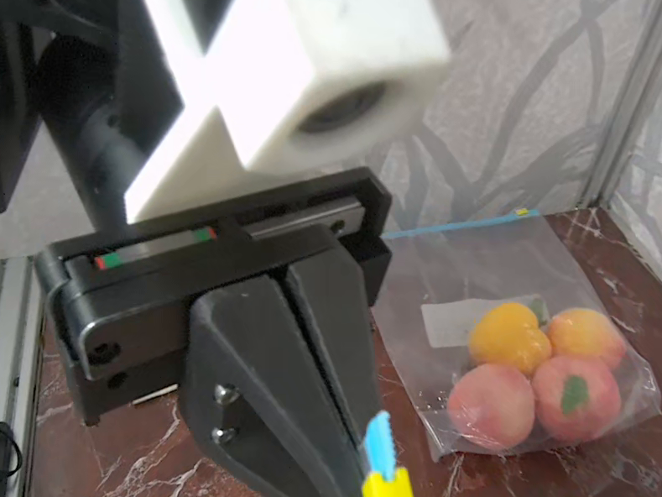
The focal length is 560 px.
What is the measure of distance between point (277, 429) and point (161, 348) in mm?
35

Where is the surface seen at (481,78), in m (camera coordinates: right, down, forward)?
(0.174, -0.178, 0.673)

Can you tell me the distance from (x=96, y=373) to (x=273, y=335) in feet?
0.14

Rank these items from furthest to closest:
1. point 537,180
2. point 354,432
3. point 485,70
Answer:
point 537,180, point 485,70, point 354,432

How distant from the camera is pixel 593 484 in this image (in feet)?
1.60

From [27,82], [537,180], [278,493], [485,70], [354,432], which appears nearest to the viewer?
[354,432]

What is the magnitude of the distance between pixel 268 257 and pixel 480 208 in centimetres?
68.7

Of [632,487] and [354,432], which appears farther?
[632,487]

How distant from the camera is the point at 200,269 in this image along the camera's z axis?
0.14 metres

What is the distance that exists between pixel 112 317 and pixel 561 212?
2.392 ft

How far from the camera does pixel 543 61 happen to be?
2.219ft

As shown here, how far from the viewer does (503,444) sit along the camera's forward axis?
0.47 m

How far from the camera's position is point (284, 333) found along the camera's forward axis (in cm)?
13.7

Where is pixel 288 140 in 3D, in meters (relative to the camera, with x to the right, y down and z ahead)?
(-0.007, -0.016, 0.096)

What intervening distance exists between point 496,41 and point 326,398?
59.7 cm

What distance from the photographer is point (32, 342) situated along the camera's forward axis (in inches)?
23.21

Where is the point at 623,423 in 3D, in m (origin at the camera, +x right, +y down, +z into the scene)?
(0.264, 0.148, 0.486)

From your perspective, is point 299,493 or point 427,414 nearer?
point 299,493

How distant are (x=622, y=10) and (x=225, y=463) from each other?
68.1 centimetres

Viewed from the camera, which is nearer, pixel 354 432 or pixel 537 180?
pixel 354 432

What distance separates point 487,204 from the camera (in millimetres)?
792

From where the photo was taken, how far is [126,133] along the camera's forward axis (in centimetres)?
18.2

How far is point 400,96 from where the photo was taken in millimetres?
98
